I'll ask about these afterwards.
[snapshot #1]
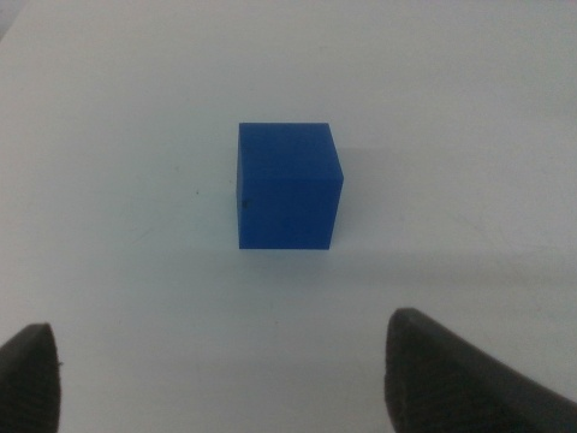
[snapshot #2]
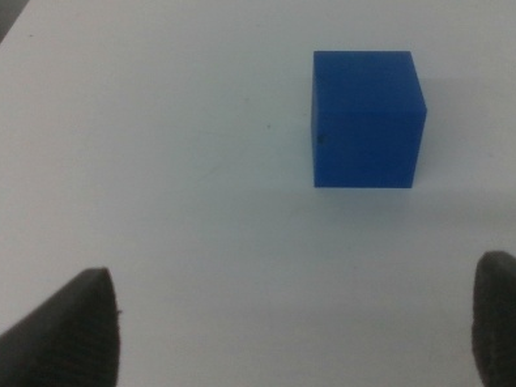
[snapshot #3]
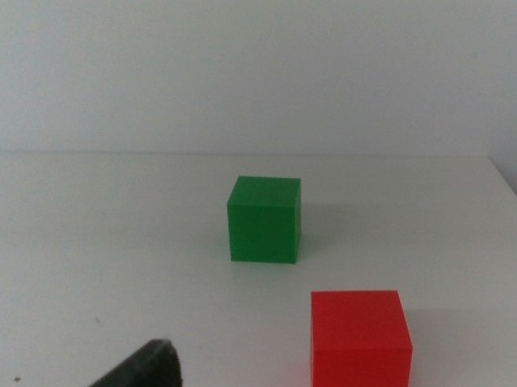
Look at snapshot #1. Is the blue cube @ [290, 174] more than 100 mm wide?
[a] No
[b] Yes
[a]
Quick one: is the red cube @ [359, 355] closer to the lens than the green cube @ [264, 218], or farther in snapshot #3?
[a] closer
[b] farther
[a]
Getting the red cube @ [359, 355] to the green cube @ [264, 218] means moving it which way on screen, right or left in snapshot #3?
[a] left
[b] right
[a]
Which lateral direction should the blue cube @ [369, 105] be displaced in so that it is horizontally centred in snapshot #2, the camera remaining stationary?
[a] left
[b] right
[a]
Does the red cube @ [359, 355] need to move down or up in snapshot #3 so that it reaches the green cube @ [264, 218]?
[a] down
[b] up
[b]
